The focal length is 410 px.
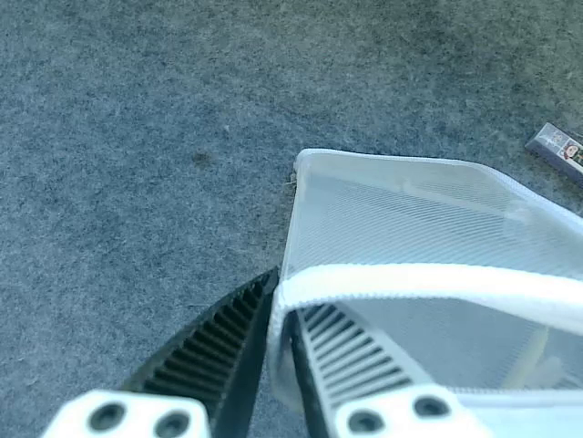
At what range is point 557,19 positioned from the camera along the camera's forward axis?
303mm

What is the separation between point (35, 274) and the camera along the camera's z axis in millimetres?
290

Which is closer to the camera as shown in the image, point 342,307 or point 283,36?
point 342,307

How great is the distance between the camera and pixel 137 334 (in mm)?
277

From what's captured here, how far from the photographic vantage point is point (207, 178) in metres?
0.296

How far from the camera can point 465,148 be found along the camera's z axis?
0.287 meters

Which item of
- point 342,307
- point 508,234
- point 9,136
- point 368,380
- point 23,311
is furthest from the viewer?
point 9,136

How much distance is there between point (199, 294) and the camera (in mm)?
280

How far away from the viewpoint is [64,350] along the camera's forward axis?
27.8cm

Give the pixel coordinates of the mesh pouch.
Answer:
(410,228)

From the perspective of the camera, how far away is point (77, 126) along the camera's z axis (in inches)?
12.25

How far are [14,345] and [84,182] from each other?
121 mm

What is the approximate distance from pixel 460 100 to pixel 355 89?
0.075m

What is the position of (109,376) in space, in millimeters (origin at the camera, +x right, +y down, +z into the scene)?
(-120, 103, 272)

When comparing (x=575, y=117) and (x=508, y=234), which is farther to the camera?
(x=575, y=117)

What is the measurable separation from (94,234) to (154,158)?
0.069 m

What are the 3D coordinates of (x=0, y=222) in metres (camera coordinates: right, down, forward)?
(-0.212, 0.002, 0.300)

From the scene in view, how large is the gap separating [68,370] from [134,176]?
0.138m
